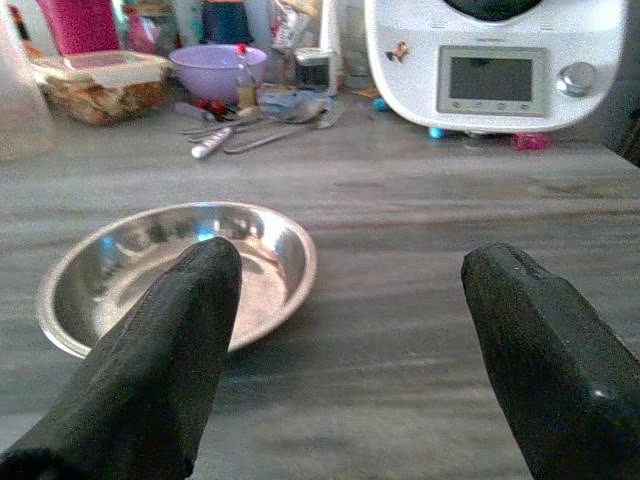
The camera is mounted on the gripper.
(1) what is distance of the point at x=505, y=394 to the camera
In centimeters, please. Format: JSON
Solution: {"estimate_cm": 7.9}
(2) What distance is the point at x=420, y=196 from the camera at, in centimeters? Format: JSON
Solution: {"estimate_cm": 36.0}
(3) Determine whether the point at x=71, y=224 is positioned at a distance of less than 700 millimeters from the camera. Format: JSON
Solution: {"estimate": true}
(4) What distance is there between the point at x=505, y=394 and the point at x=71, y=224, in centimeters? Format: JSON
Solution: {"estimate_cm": 33.2}
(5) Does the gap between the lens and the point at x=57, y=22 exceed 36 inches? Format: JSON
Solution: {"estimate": false}
